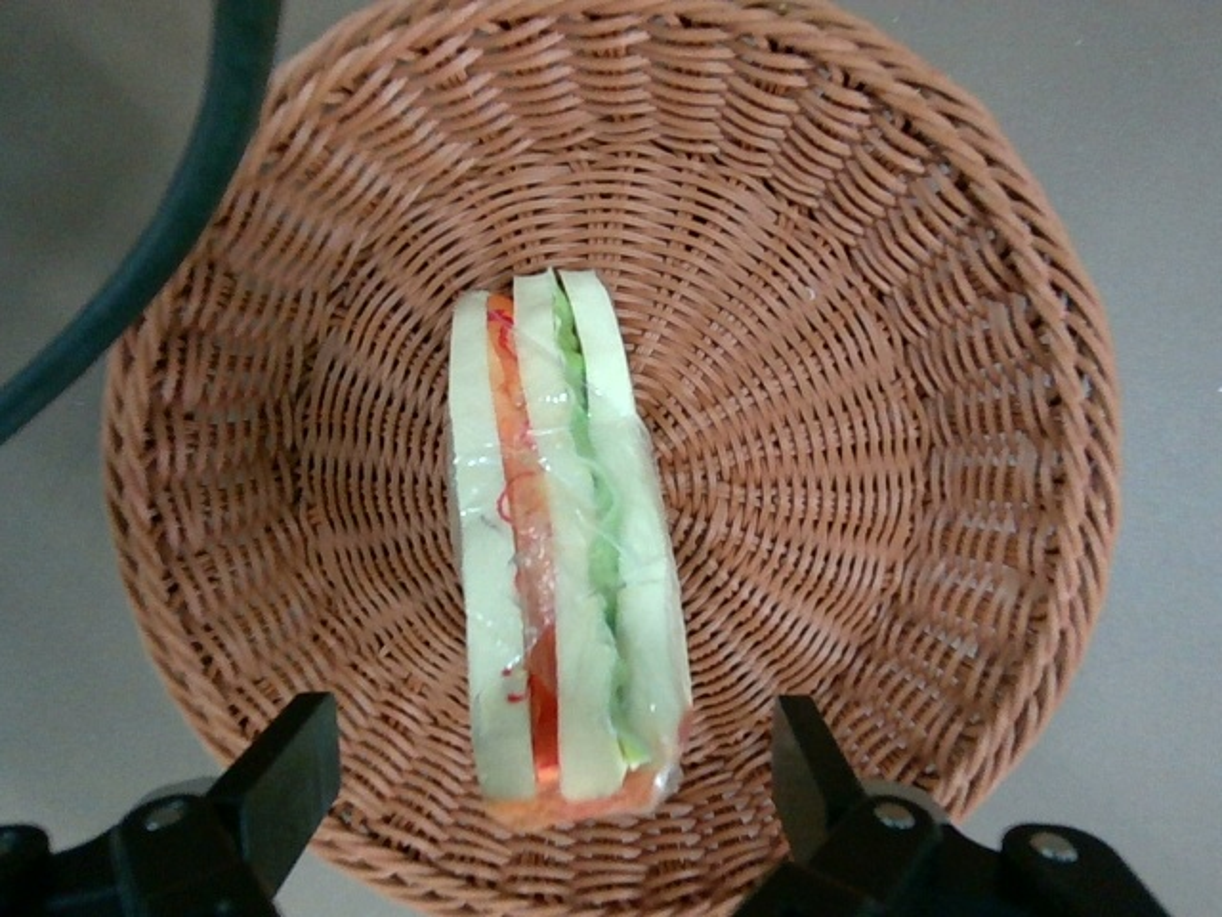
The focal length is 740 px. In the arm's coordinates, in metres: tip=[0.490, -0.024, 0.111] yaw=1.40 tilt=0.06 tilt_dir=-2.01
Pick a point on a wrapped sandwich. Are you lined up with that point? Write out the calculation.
Wrapped sandwich: pixel (562, 595)
Spot straight below the gripper: (561, 705)
Offset right in the image: about 0.000 m
Offset up in the image: about 0.023 m
Image right, in the arm's axes = (cos(yaw), sin(yaw)) = (cos(1.40), sin(1.40)) = (0.170, 0.985)
Image up, in the arm's axes = (-sin(yaw), cos(yaw)) = (-0.985, 0.170)
Move = offset right * image right + offset up * image up = 0.000 * (0.170, 0.985) + 0.023 * (-0.985, 0.170) = (-0.023, 0.004) m
Goal = tip + move = (0.490, -0.024) + (-0.023, 0.004) = (0.467, -0.020) m
Length of the move = sqrt((-0.023)^2 + 0.004^2) = 0.023 m
Lined up (within 0.02 m)? 0.023 >= 0.02, so no
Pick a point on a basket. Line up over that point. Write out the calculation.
Basket: pixel (915, 383)
Spot straight below the gripper: (561, 705)
Offset right in the image: about 0.105 m
Offset up in the image: about 0.067 m
Image right, in the arm's axes = (cos(yaw), sin(yaw)) = (cos(1.40), sin(1.40)) = (0.170, 0.985)
Image up, in the arm's axes = (-sin(yaw), cos(yaw)) = (-0.985, 0.170)
Move = offset right * image right + offset up * image up = 0.105 * (0.170, 0.985) + 0.067 * (-0.985, 0.170) = (-0.048, 0.115) m
Goal = tip + move = (0.490, -0.024) + (-0.048, 0.115) = (0.442, 0.091) m
Length of the move = sqrt((-0.048)^2 + 0.115^2) = 0.125 m
Lined up before the move (within 0.02 m)? 0.125 >= 0.02, so no
